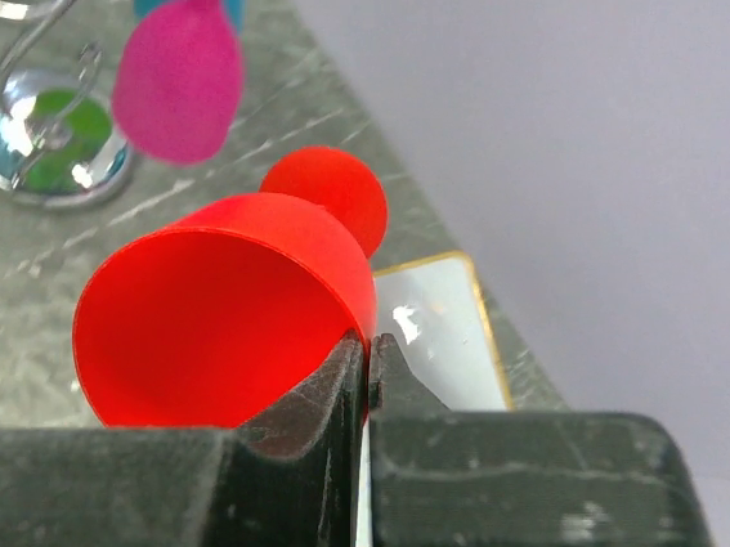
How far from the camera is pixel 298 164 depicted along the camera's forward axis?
277 mm

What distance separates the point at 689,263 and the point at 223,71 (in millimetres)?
471

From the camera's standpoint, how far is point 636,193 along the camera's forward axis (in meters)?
0.504

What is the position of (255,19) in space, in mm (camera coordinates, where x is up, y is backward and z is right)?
(332, -670, -143)

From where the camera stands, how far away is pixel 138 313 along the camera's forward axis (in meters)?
0.160

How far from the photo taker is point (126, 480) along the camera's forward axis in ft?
0.106

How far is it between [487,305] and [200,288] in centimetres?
59.6

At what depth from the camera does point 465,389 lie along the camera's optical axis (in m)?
0.518

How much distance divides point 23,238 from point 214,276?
0.403m

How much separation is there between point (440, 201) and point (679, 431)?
42.6 cm

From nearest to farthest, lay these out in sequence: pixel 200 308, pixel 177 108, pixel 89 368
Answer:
pixel 89 368 < pixel 200 308 < pixel 177 108

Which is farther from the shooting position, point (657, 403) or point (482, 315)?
point (657, 403)

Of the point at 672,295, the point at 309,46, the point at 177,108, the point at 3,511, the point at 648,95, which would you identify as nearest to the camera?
the point at 3,511

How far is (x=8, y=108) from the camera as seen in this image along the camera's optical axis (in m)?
0.476

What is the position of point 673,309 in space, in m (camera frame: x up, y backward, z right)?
(-0.040, -0.535, 0.339)

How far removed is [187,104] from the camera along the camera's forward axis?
1.110ft

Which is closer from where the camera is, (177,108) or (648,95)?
(177,108)

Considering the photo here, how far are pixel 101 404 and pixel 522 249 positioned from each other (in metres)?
0.576

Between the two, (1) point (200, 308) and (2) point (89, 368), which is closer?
(2) point (89, 368)

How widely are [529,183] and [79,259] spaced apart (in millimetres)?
487

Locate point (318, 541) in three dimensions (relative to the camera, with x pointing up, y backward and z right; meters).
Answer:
(-0.029, -0.054, -0.005)

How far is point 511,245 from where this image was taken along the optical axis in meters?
0.657

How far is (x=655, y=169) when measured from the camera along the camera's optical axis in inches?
18.81
